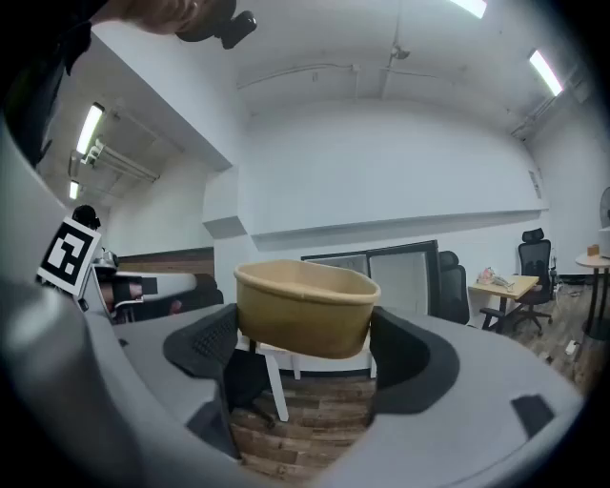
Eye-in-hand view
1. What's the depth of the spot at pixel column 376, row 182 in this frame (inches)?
~45.4 inches
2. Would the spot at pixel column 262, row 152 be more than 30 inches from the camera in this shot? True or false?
true
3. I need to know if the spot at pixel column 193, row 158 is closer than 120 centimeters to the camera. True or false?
false
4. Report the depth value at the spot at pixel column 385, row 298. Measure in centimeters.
~64.1 centimeters
